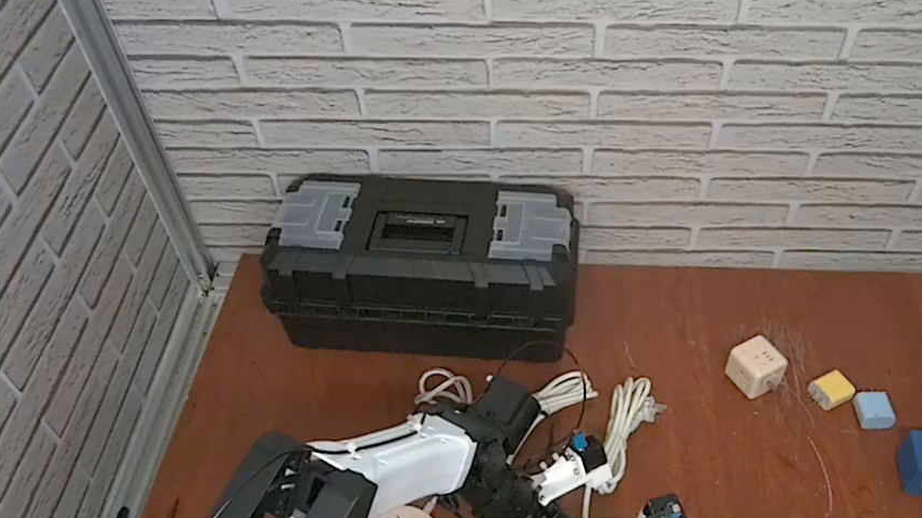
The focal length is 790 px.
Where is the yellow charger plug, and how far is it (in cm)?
(830, 391), 107.3 cm
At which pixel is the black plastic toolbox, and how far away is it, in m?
(411, 268), 0.998 m
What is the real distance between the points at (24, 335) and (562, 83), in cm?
69.2
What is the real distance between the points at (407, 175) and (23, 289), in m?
0.505
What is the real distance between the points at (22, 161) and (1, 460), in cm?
31.7
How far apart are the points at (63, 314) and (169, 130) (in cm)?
31.1
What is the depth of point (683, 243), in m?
1.240
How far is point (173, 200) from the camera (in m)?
1.134
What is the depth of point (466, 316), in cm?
102.3
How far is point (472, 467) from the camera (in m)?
0.714
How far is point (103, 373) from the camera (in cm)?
100.6
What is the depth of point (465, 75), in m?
1.019
